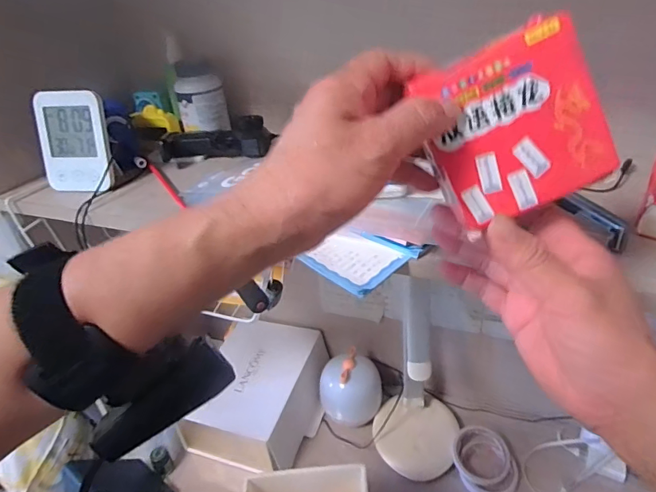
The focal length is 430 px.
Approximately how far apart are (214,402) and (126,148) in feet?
1.479

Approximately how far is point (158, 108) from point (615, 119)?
23.77 inches

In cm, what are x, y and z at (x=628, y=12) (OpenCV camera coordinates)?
(32.1, -24.9, 43.4)

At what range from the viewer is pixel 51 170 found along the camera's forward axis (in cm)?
54.4

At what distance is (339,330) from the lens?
86.5cm

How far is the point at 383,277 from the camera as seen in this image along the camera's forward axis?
14.14 inches

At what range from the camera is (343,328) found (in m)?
0.859

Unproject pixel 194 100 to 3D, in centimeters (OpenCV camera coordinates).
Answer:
(-19.0, -20.8, 60.9)

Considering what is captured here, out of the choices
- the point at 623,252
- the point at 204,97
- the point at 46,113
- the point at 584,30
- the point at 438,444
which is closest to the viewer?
the point at 623,252

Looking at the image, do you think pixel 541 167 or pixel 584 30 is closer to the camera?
pixel 541 167

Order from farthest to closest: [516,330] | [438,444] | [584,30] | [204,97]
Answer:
[438,444]
[204,97]
[584,30]
[516,330]

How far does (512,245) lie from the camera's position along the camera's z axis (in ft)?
0.726

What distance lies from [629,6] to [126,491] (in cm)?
96.2

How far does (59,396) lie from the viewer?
0.198 metres

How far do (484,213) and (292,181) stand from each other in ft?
0.367

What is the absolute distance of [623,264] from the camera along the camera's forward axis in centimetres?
34.3

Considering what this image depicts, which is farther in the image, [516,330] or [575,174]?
[516,330]

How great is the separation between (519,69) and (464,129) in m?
0.040

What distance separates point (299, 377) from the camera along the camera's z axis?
0.798 metres

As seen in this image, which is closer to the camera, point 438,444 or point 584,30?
point 584,30

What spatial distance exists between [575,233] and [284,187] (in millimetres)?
171

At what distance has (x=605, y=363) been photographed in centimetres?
20.7

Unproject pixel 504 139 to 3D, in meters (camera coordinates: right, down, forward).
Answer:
(0.092, -0.056, 0.219)
